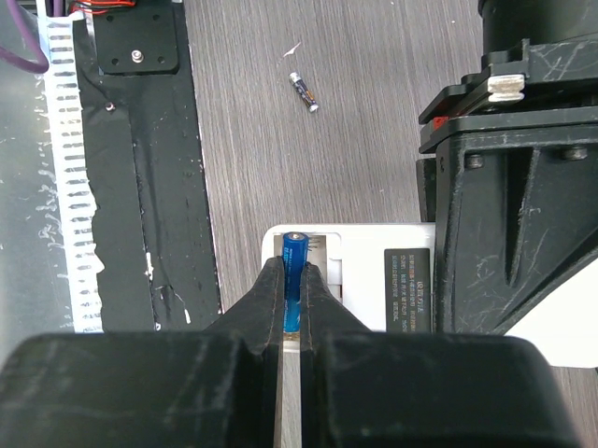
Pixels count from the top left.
Input: What is the depth value of the remote control seen at (374, 271)?
(A) 272 millimetres
(B) 73 millimetres
(C) 141 millimetres
Output: C
Input: What is the depth value of the blue battery seen at (294, 266)?
(A) 582 millimetres
(B) 357 millimetres
(C) 134 millimetres
(D) 219 millimetres
Output: C
Input: What is the depth value of point (331, 152)?
(A) 658 millimetres
(B) 369 millimetres
Output: B
Input: What is the depth value of point (556, 345)?
(A) 456 millimetres
(B) 200 millimetres
(C) 133 millimetres
(D) 302 millimetres
Output: C
Input: What is the depth value of point (33, 281)?
(A) 1167 millimetres
(B) 315 millimetres
(C) 606 millimetres
Output: B
Input: What is the depth value of point (19, 212)?
(A) 657 millimetres
(B) 218 millimetres
(C) 454 millimetres
(D) 314 millimetres
Output: D
